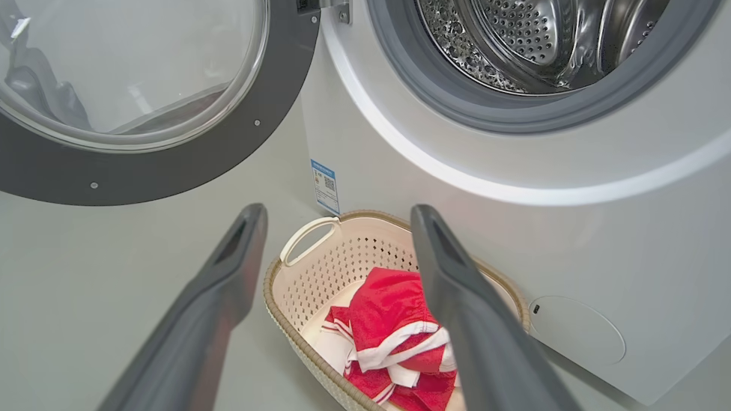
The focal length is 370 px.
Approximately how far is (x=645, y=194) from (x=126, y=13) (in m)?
0.491

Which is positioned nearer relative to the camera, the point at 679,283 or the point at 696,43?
the point at 696,43

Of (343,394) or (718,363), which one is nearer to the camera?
(343,394)

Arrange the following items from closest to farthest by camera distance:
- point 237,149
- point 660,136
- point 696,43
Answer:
1. point 696,43
2. point 660,136
3. point 237,149

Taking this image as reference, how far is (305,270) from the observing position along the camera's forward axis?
20.19 inches

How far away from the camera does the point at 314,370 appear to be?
0.429m

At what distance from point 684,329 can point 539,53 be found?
500 mm

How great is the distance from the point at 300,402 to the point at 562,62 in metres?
0.690

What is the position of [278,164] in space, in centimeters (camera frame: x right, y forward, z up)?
(-22.4, 92.5, 11.0)

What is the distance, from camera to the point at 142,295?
60.5cm

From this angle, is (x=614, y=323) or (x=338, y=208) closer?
(x=614, y=323)

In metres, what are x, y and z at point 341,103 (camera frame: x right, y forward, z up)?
(-0.036, 0.531, 0.149)

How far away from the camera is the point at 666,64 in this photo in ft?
0.982

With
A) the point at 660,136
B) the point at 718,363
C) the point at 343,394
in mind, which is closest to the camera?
the point at 660,136

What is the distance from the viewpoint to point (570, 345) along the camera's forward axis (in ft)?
1.614

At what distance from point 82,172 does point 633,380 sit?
66.8 cm

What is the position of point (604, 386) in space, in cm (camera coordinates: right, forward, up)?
(31.3, 50.9, -23.8)

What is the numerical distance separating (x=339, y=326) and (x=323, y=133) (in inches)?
11.80

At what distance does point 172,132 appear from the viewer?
388 mm

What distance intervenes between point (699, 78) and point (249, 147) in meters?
0.433

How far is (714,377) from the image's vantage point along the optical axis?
52.2cm

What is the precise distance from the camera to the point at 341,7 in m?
0.466

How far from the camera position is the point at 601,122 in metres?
0.354
